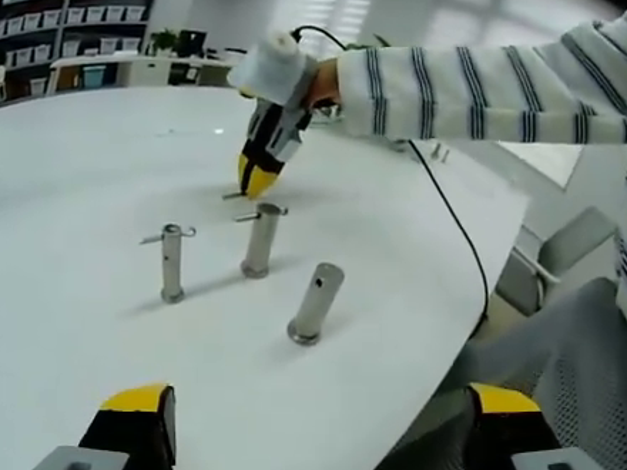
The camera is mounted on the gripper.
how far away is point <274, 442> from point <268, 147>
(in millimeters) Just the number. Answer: 301
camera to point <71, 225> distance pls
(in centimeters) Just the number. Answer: 23.6
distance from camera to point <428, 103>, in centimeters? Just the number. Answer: 27.0
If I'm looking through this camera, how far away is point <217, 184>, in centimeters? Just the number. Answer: 38.8
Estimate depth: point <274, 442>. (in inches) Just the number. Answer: 5.8
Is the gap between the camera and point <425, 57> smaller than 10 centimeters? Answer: No.
